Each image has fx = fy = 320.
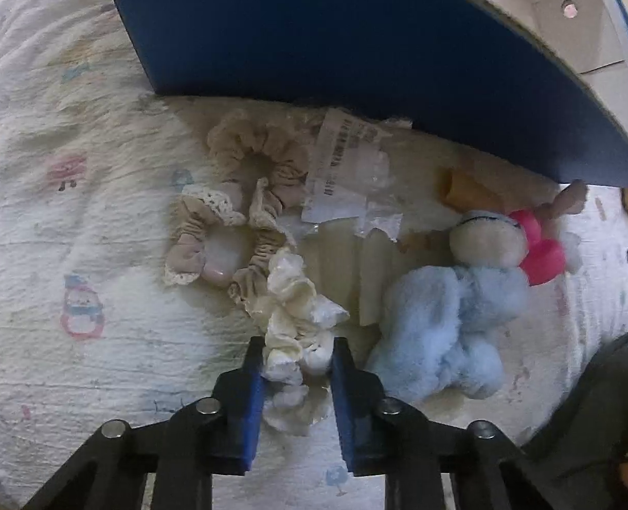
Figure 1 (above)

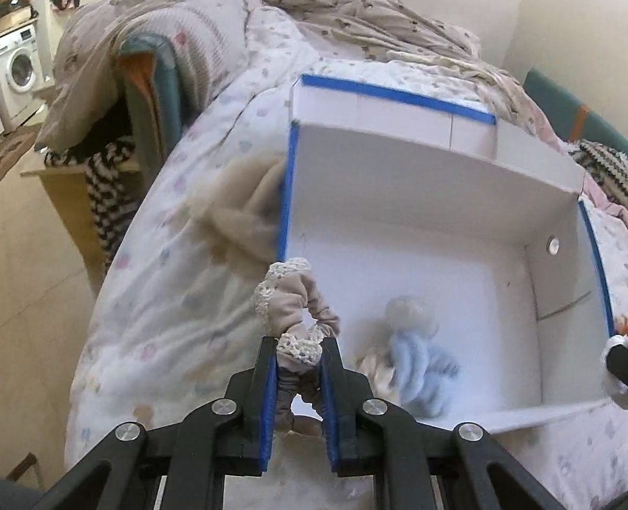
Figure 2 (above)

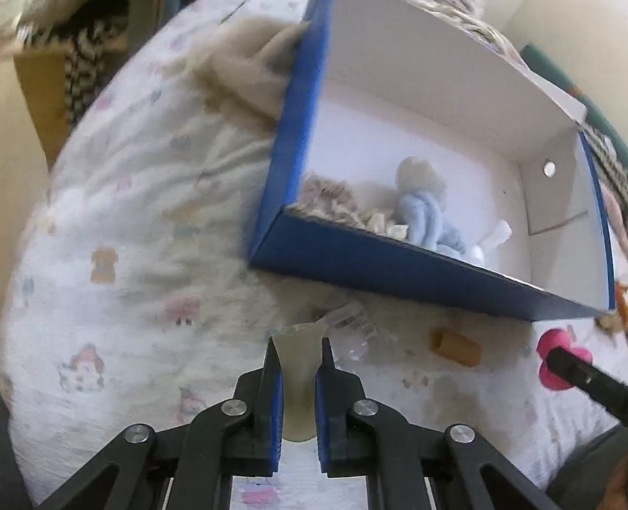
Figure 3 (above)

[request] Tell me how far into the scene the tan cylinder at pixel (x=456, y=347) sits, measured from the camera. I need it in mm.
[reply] 255 millimetres.
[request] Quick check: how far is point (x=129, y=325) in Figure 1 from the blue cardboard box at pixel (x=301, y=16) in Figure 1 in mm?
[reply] 125 millimetres.
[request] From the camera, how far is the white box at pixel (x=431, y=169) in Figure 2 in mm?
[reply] 279 millimetres.
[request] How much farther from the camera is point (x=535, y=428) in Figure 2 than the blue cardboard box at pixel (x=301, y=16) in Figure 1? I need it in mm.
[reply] 186 millimetres.
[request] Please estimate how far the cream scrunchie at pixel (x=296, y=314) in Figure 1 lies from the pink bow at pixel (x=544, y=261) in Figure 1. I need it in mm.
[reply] 148 millimetres.
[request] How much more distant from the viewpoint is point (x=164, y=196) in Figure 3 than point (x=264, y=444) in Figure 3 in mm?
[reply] 150 millimetres.
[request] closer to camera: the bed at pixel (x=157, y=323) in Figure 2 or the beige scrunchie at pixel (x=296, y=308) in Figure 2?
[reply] The beige scrunchie.
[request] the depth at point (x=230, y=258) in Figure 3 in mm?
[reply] 217 millimetres.
